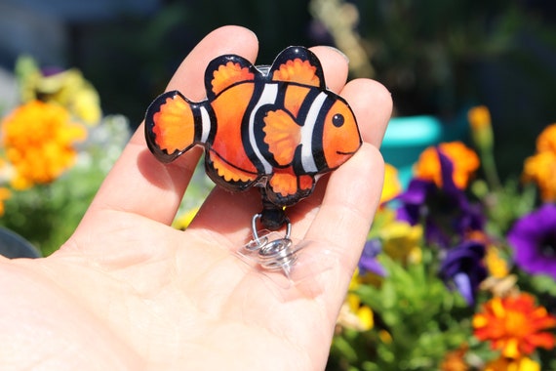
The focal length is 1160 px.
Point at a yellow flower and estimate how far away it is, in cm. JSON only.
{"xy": [60, 90], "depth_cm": 74.9}
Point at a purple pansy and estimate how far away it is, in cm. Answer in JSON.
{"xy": [440, 208], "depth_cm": 61.2}
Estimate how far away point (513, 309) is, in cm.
57.4
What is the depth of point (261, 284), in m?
0.52
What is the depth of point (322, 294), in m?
0.52
